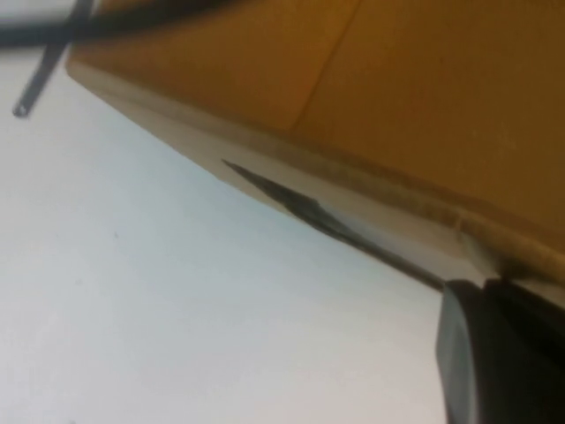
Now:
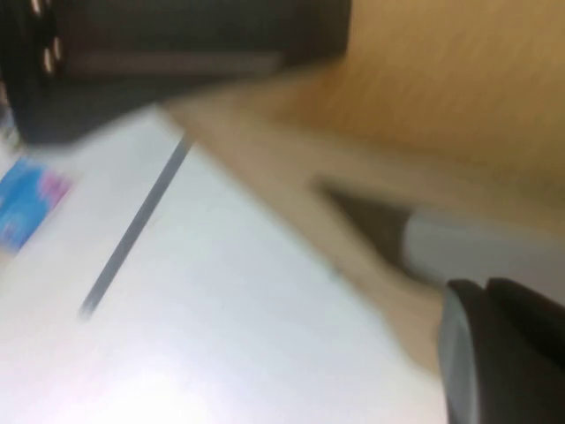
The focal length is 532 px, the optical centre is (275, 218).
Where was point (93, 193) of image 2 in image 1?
out of view
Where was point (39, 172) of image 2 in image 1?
out of view
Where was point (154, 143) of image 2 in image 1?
out of view
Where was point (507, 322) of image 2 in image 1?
on the gripper
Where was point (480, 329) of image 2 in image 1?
on the gripper
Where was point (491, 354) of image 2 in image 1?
on the gripper
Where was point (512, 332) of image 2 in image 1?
on the gripper
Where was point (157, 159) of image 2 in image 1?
out of view
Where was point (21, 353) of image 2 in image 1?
out of view
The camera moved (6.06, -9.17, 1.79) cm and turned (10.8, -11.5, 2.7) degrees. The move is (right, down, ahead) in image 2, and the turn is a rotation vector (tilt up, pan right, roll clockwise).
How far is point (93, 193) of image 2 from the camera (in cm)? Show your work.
Same point in image 1: out of view, so can't triangulate
Depth by eye: about 64.8 cm
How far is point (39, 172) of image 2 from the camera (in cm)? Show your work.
Same point in image 1: out of view, so can't triangulate
Depth by eye: about 67.6 cm
